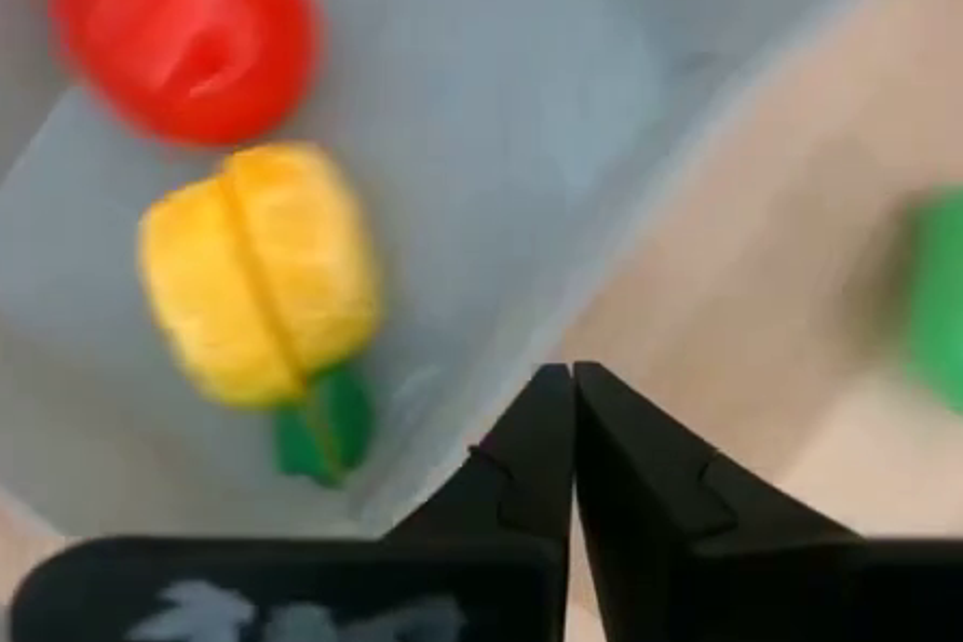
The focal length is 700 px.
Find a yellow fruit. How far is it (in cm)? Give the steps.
Position in the image: (253, 253)
Endpoints: (166, 332), (361, 226)
Span in pixels = √((361 - 166)² + (332 - 226)²) = 222 px
Actual span ≈ 5.3 cm
Depth = focal length × actual span / span in pixels = 700 × 5.3 / 222 = 16.7 cm
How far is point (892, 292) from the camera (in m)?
0.205
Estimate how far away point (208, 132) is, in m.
0.165
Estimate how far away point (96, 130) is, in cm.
19.5
